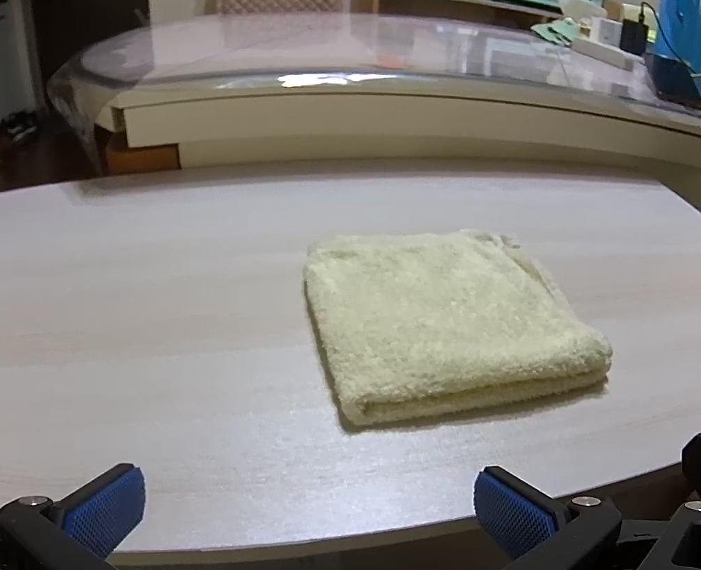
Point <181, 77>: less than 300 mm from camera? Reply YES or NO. NO.
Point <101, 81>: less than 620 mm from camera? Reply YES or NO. YES.
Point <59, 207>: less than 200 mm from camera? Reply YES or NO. NO.
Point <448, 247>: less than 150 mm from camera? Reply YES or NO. NO.
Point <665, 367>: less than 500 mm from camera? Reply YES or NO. YES.
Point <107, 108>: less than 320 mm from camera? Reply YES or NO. NO.
